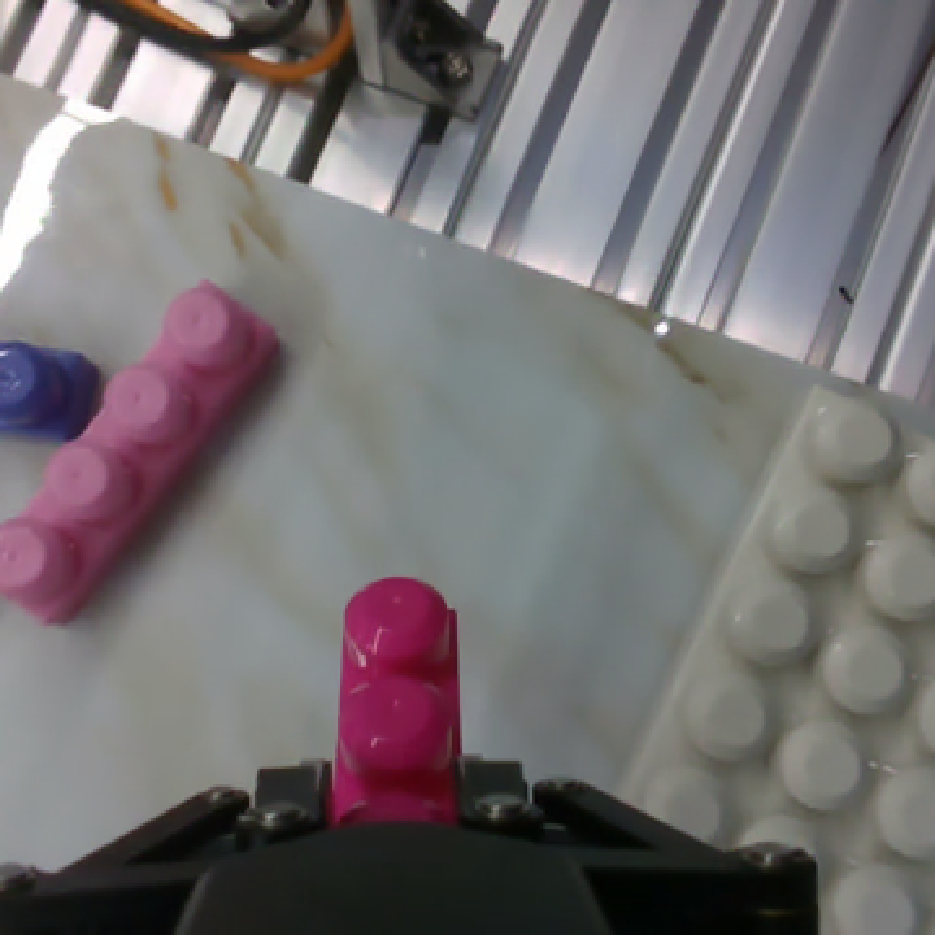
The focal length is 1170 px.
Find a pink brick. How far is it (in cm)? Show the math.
Position in the image: (53, 549)
Endpoints: (13, 601), (241, 308)
Apparent size = sqrt((241 - 13)^2 + (601 - 308)^2) = 371 px
True size ≈ 12.0 cm
Depth = focal length * true size / apparent size = 1170 * 12.0 / 371 = 37.8 cm
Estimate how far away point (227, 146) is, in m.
0.43
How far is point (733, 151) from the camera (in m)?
0.43
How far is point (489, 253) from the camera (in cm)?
42.3
